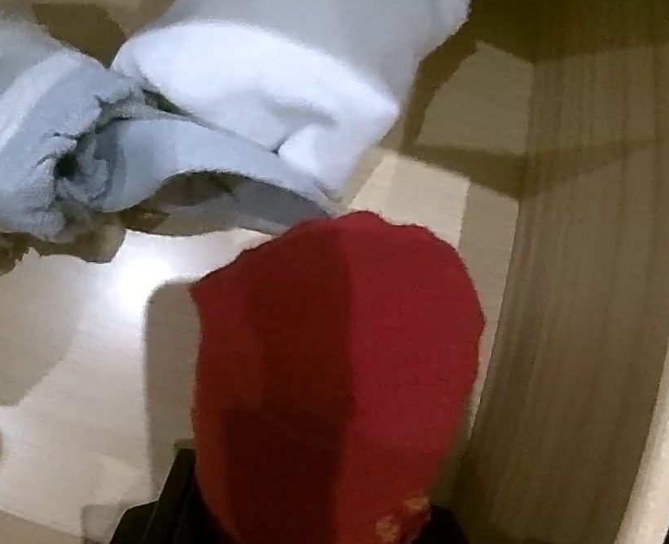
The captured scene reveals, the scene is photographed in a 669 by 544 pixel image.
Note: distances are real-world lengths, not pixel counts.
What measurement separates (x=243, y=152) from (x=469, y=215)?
0.08 meters

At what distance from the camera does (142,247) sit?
13.0 centimetres

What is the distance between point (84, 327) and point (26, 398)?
28mm

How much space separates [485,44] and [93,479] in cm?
18.9

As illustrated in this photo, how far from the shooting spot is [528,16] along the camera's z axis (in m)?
0.16

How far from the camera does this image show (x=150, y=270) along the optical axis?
13.0 centimetres

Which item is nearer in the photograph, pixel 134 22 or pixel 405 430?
pixel 405 430

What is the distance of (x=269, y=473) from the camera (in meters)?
0.07

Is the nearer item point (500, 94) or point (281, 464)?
point (281, 464)

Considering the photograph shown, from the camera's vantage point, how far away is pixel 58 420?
12.2cm

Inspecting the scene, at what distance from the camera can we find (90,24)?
0.434ft

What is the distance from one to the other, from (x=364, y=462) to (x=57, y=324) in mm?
100

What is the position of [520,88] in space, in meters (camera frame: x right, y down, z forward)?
(0.065, -0.065, 0.159)

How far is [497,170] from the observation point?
0.15m

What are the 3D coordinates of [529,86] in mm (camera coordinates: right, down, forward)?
(69, -66, 159)

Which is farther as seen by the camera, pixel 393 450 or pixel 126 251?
pixel 126 251

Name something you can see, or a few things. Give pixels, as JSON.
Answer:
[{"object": "red underwear", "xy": [336, 372]}]

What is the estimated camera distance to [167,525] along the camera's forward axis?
6.9cm
